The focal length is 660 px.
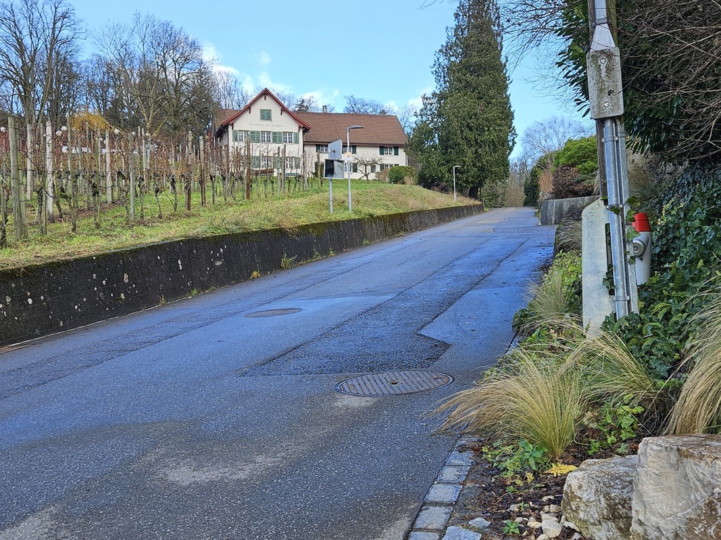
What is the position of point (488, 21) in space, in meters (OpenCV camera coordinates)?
(1.68, -3.28, 8.67)

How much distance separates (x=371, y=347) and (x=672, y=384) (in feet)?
13.8

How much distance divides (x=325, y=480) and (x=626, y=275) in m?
2.83

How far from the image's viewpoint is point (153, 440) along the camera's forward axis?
4.87 metres

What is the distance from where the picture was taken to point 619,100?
498 centimetres

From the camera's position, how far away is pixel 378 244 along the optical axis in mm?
25137

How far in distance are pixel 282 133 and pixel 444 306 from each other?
60130 millimetres

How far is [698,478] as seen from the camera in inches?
97.7

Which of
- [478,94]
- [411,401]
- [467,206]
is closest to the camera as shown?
[411,401]

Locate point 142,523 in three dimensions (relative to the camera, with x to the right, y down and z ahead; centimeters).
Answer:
(-117, 136, 353)

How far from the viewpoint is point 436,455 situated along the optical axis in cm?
430

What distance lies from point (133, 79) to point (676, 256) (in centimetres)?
5611

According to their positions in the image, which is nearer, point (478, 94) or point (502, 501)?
point (502, 501)

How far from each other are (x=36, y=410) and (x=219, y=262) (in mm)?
9424

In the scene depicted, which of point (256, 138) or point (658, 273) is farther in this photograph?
point (256, 138)

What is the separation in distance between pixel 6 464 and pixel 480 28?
8580 mm

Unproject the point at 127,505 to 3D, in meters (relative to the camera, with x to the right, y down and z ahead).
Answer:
(-1.33, 1.35, 3.77)

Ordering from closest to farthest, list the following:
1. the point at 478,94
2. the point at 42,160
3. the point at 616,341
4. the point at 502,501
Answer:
the point at 502,501 < the point at 616,341 < the point at 42,160 < the point at 478,94

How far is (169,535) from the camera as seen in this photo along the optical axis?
3.38m

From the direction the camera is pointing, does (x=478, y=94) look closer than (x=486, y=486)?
No

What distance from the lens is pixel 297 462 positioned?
4307 millimetres

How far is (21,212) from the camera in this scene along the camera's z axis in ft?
45.1

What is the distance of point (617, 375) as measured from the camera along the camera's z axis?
4.18m
